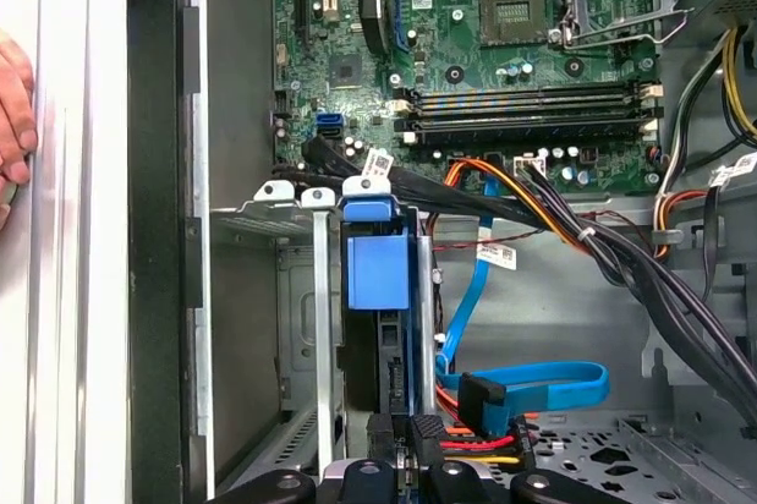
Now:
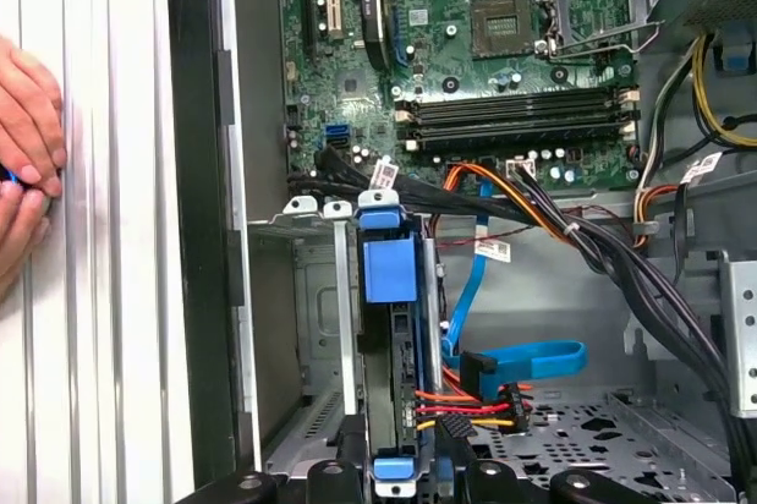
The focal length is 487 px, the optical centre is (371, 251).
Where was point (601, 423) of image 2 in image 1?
[612, 455]
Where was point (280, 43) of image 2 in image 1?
[271, 24]
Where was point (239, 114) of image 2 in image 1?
[205, 81]
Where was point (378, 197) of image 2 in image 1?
[366, 184]
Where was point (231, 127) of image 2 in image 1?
[196, 97]
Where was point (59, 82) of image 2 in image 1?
[31, 60]
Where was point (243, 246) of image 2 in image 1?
[204, 237]
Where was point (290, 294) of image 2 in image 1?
[271, 298]
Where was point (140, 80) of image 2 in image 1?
[119, 60]
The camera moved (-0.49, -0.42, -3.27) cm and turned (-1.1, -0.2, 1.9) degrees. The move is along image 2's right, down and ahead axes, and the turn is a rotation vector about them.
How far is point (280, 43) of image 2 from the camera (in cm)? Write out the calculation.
In image 1: (271, 24)
Lens distortion: small
With the camera's turn undone = (271, 24) rotated by (1.1, 0.2, -1.9) degrees = (264, 16)
Shift in y = 16 - 43 = -27 px
Pixels from centre = 16 - 251 = -235 px
Depth = (focal length × move down - pixels from centre × move ahead) / shift = (487 × (-0.42) - (-235) × (-3.27)) / (-27) = (-204.54 - 768.45) / (-27) = -972.99 / (-27) = 36.0 cm
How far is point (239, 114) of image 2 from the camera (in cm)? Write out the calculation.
In image 1: (205, 81)
Lens distortion: small
With the camera's turn undone = (205, 81) rotated by (1.1, 0.2, -1.9) degrees = (200, 76)
Shift in x = 200 - 239 = -39 px
Pixels from centre = 200 - 371 = -171 px
Depth = (focal length × move right - pixels from centre × move ahead) / shift = (487 × (-0.49) - (-171) × (-3.27)) / (-39) = (-238.63 - 559.17) / (-39) = -797.8 / (-39) = 20.5 cm
